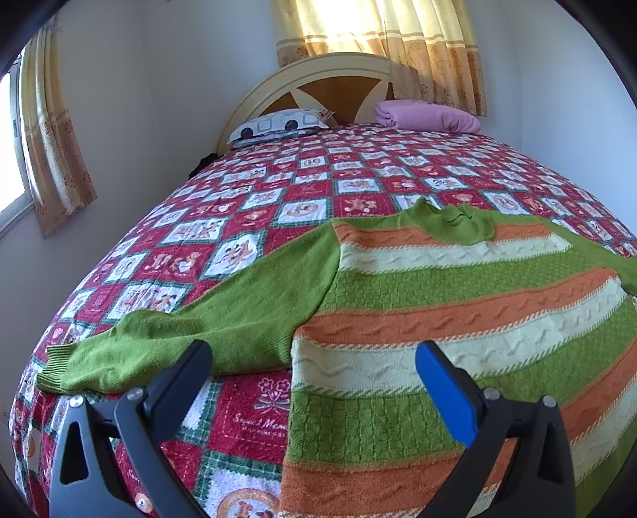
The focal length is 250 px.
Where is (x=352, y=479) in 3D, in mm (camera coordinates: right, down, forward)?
(22, 110, 93)

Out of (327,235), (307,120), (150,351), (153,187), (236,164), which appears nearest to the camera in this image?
(150,351)

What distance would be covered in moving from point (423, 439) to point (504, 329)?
10.8cm

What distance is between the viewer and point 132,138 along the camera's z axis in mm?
1082

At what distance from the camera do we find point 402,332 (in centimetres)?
16.6

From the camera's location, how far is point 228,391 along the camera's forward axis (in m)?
0.15

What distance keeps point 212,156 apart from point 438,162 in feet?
4.64

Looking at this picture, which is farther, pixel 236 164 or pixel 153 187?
pixel 153 187

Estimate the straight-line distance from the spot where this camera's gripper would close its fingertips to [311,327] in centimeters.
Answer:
4.3

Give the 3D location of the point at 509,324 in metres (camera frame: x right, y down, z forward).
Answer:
(0.157, 0.042, 0.144)

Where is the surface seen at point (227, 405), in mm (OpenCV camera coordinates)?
(-58, 92, 144)

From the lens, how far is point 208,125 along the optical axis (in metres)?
1.33

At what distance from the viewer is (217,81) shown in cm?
115.0

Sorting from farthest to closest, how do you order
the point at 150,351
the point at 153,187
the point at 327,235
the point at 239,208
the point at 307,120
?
the point at 153,187
the point at 307,120
the point at 239,208
the point at 327,235
the point at 150,351

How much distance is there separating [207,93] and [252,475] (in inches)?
71.88

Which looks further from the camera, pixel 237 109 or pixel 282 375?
pixel 237 109

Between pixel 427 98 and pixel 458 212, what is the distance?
4.565 feet

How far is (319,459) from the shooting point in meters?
0.10

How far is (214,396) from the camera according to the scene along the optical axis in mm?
151

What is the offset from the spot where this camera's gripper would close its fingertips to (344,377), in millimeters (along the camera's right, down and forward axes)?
(21, 33, 14)

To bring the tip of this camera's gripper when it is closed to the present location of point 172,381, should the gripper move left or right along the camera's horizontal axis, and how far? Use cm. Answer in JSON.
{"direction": "left", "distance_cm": 5.0}

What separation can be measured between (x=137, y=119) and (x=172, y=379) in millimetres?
1826

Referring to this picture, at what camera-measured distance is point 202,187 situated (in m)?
0.64

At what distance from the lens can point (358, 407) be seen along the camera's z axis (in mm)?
129

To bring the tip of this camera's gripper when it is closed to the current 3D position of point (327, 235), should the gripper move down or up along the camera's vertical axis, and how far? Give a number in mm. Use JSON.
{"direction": "up", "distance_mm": 75}

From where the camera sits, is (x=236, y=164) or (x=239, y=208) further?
(x=236, y=164)

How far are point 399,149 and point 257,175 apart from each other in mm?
420
